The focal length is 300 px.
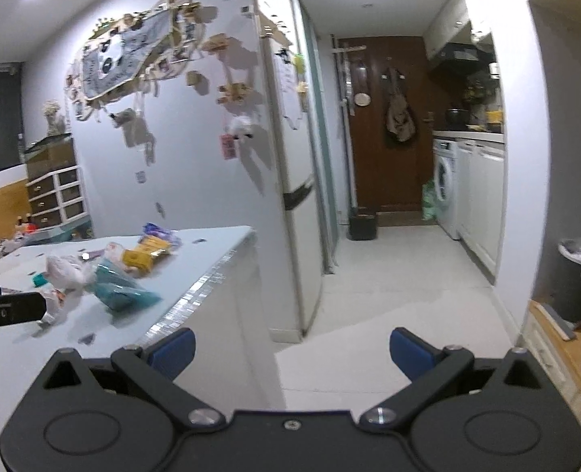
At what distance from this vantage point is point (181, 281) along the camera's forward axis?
0.423 m

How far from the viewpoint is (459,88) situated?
2519 millimetres

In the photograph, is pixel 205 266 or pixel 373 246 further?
pixel 373 246

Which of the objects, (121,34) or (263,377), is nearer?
(263,377)

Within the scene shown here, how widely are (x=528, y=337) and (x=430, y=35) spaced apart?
270.6 cm

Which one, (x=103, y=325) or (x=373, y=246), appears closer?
(x=103, y=325)

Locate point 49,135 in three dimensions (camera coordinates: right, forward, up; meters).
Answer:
(-1.281, 1.155, 0.562)

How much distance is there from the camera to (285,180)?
46.37 inches

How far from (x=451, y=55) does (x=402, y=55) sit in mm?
813

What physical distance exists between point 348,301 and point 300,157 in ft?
2.809

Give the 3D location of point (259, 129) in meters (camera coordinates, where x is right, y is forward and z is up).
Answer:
(-0.120, 1.098, 0.410)

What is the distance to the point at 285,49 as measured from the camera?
1.196 metres

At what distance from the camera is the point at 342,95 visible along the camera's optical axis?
265.5 cm

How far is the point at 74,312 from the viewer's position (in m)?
0.364

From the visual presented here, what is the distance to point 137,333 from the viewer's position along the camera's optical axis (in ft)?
0.981

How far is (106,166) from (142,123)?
33.1 cm

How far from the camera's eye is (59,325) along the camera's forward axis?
33.2 centimetres

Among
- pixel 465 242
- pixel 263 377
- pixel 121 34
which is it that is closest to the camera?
pixel 263 377

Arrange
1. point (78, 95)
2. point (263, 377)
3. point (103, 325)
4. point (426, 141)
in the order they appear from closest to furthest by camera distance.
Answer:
point (103, 325) → point (263, 377) → point (78, 95) → point (426, 141)

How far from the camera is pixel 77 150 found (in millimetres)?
1331

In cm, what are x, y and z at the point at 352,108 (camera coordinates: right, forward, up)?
(61.0, 277.5, 127.5)

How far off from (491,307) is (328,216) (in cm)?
119.1

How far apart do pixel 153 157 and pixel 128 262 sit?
937 millimetres
